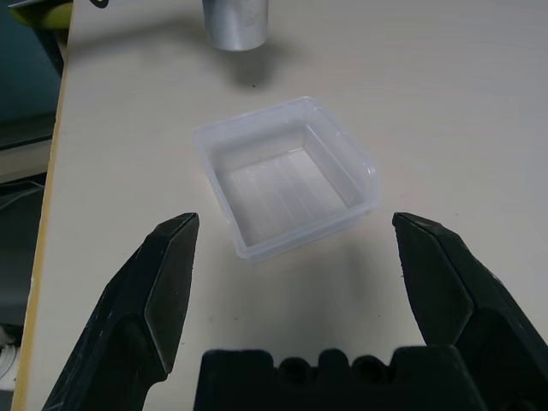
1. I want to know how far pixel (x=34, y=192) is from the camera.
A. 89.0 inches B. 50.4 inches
B. 50.4 inches
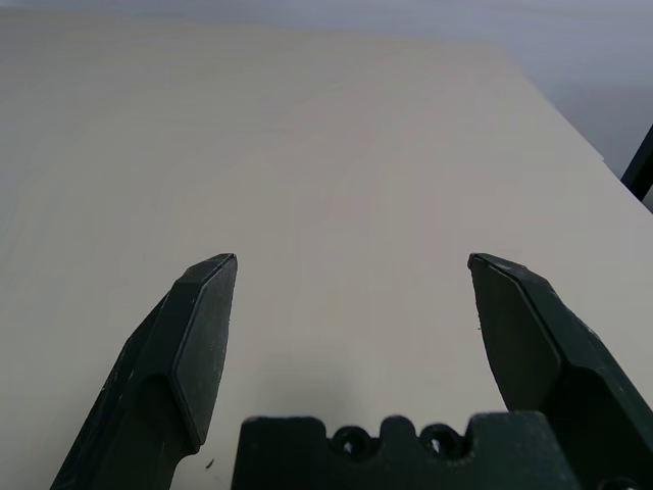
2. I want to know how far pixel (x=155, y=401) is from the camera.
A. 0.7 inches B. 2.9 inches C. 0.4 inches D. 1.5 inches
B. 2.9 inches
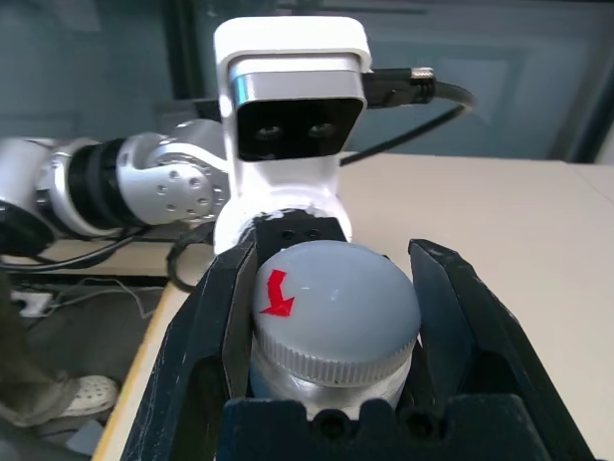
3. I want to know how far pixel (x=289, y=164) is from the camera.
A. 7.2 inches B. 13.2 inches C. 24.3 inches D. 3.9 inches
A. 7.2 inches
